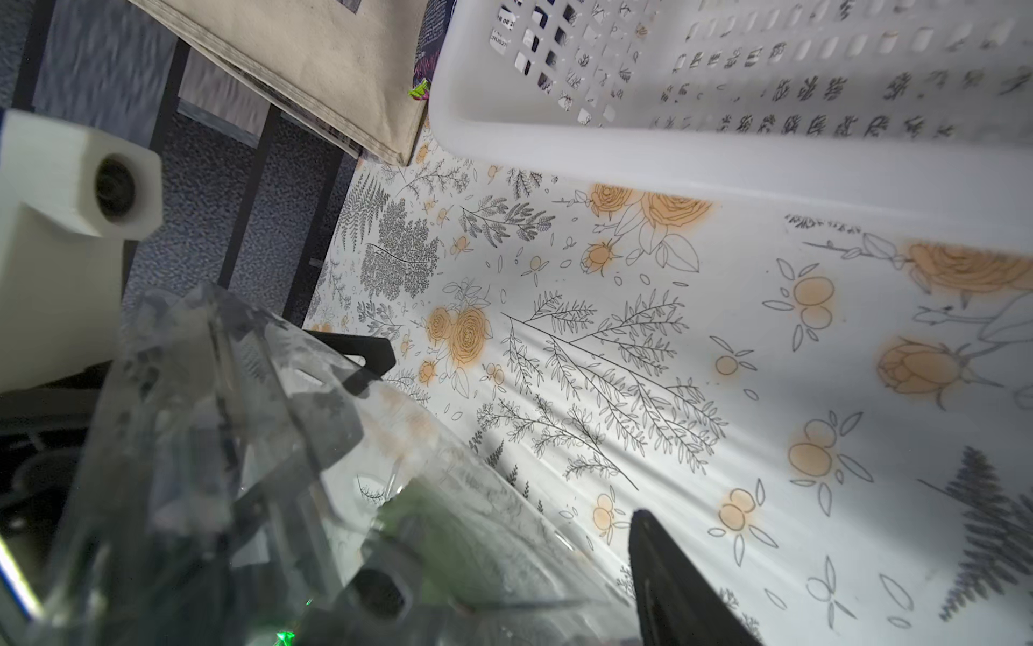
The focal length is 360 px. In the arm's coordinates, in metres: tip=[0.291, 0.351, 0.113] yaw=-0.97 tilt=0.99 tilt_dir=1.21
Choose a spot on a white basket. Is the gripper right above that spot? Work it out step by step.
White basket: pixel (901, 82)
Spot straight below the gripper: (665, 494)
Error right in the picture ≈ 0.107 m
Error up in the picture ≈ 0.141 m
Picture right, in the arm's axes = (cos(yaw), sin(yaw)) = (cos(-0.97), sin(-0.97)) = (0.565, -0.825)
Picture up, in the arm's axes = (-sin(yaw), cos(yaw)) = (0.825, 0.565)
Move = error right * picture right + error up * picture up = 0.107 * (0.565, -0.825) + 0.141 * (0.825, 0.565) = (0.177, -0.009) m
Target = tip + move = (0.291, 0.351) + (0.177, -0.009) = (0.468, 0.342) m
Distance to move = sqrt(0.177^2 + (-0.009)^2) = 0.177 m
Lined up (within 0.02 m)? 0.177 >= 0.02, so no
